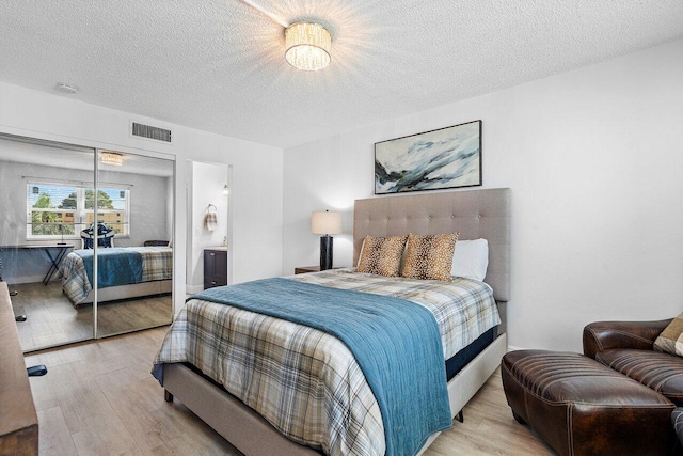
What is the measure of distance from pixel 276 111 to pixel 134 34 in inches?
62.0

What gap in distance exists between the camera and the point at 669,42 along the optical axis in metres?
2.31

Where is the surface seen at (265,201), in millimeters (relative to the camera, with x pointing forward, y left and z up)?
(5016, 1166, 408)

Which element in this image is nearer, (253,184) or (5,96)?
(5,96)

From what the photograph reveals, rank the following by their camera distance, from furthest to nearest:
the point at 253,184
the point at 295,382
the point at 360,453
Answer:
the point at 253,184 → the point at 295,382 → the point at 360,453

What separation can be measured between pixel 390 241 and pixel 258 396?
198 cm

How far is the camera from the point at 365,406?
1.26 m

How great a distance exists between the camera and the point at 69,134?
10.7 ft

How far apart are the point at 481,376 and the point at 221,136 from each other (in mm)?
4120

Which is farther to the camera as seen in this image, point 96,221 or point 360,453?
point 96,221

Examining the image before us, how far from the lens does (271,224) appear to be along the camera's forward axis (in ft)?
16.7

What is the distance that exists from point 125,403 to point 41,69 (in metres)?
2.67

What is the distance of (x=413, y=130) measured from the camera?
3.66 meters

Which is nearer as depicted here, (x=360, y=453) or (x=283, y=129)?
(x=360, y=453)

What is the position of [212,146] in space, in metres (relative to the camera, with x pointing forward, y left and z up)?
(4.41, 1.73, 1.09)

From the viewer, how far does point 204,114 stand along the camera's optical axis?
3.69 meters

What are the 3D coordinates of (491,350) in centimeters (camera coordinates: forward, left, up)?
(248, -113, -93)

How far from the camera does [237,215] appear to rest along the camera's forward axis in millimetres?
4684

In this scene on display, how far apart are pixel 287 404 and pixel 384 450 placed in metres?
0.44

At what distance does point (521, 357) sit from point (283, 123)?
3400mm

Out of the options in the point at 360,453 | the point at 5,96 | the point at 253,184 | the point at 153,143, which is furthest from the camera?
the point at 253,184

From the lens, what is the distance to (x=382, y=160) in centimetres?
389

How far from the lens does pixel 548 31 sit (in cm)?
216
